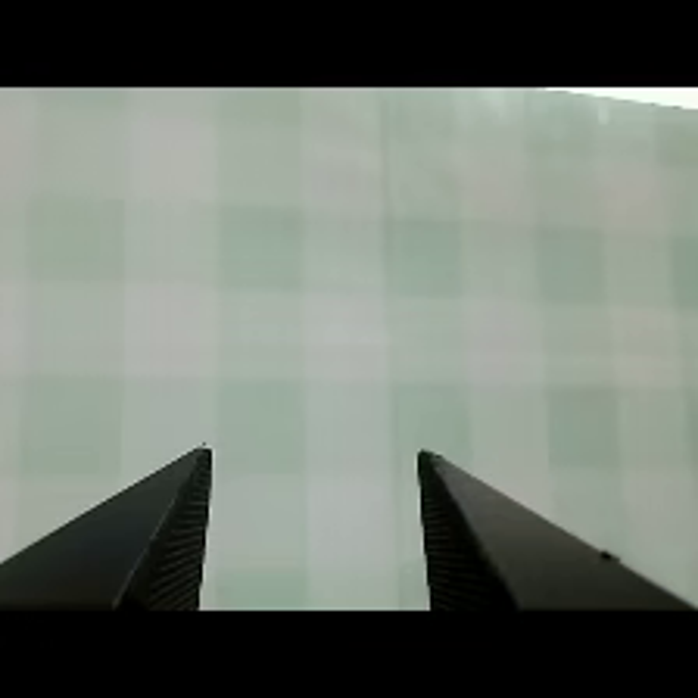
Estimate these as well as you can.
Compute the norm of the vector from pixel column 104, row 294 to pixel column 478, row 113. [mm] 200
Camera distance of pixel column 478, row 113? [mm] 367
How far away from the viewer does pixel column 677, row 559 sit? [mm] 352
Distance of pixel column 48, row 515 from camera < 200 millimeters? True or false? False
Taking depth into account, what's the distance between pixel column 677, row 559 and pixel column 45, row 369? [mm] 296
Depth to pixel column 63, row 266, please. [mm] 309
